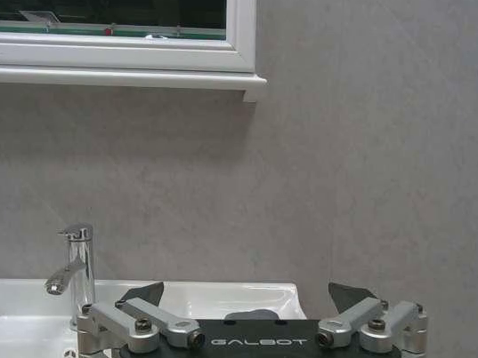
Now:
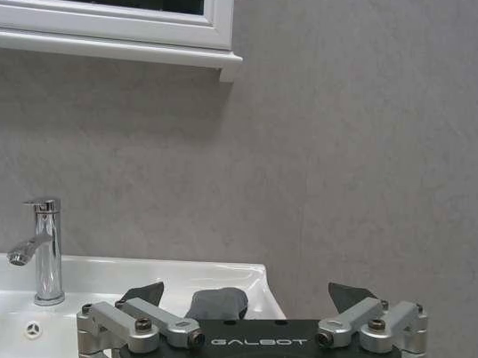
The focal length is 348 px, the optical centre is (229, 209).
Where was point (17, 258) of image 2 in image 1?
[54, 288]
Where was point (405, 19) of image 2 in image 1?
[431, 26]
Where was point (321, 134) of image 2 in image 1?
[348, 149]
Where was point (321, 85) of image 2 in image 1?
[346, 100]
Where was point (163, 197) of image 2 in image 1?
[191, 219]
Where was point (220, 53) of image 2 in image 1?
[243, 76]
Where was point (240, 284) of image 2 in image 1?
[272, 306]
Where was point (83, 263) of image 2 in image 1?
[115, 287]
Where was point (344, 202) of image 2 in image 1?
[375, 216]
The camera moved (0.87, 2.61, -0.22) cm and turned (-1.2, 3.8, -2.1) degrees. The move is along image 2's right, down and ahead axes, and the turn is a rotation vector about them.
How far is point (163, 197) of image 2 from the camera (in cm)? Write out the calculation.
Same point in image 1: (191, 219)
Lens distortion: small
Corrected for the turn = (191, 219) rotated by (1.2, -3.8, 2.1) degrees = (167, 210)
Disparity in y = 210 - 197 = 13 px
Pixels from centre = 210 - 209 = 1 px
Depth = (focal length * move down - pixels from centre * move ahead) / disparity = (348 * 2.61 - 1 * (-0.22)) / 13 = (908.28 - (-0.22)) / 13 = 908.5 / 13 = 69.9 cm
